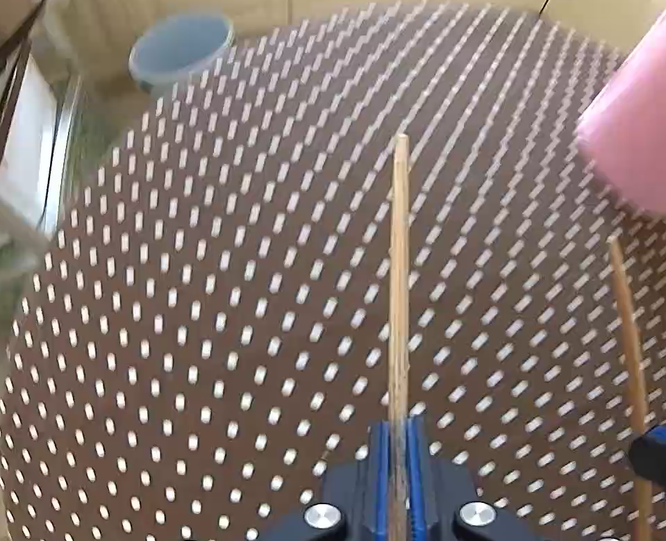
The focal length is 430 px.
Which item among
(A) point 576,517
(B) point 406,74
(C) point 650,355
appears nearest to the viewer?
(A) point 576,517

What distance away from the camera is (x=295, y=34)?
212 mm

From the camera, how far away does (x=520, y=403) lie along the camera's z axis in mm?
145

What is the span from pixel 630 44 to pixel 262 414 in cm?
132.4

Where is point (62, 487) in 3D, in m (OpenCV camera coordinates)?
(-0.115, 0.082, 0.132)

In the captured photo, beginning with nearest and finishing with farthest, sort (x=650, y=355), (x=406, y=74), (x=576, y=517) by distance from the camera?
(x=576, y=517), (x=650, y=355), (x=406, y=74)

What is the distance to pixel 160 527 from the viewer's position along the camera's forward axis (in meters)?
0.13

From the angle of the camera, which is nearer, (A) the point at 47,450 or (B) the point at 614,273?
(A) the point at 47,450

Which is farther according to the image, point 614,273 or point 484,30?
point 484,30

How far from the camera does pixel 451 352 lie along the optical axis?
0.15 m

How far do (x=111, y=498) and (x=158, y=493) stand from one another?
22mm

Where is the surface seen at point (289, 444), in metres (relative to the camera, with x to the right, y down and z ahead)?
(-0.016, 0.061, 0.141)

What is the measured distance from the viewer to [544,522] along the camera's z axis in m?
0.13

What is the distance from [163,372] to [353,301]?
77mm

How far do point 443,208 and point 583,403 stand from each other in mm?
100

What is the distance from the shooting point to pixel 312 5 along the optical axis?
3.274ft

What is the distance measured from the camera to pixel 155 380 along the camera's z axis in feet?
0.49

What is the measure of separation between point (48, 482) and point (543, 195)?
0.826 ft

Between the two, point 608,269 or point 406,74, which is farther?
point 406,74

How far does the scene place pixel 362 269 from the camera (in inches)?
6.46

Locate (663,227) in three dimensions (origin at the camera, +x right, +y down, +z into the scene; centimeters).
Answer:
(17.4, -2.9, 17.8)

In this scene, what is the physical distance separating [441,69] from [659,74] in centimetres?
11.3

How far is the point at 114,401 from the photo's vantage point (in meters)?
0.14
